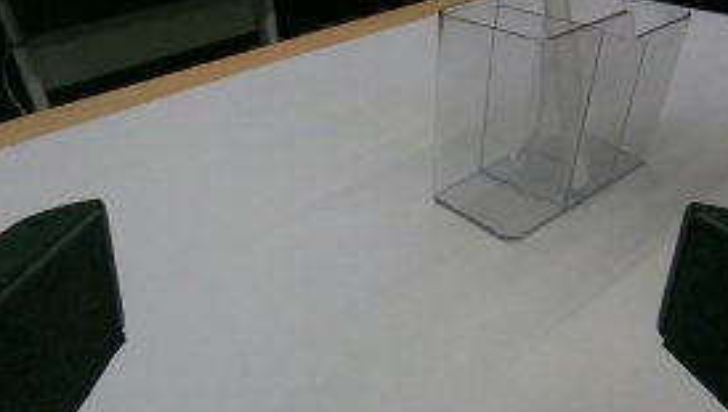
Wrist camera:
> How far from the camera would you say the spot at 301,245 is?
The spot at 301,245 has a depth from the camera of 30.4 cm.
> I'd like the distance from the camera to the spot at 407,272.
Relative to the camera, the spot at 407,272 sits at a depth of 28.2 cm.
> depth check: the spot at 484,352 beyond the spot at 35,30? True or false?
false
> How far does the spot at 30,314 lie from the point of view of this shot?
In this image, the depth of the spot at 30,314 is roughly 7.1 cm.
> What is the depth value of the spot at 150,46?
In this image, the depth of the spot at 150,46 is roughly 170.8 cm.
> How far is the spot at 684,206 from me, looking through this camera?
The camera is separated from the spot at 684,206 by 32.1 cm.
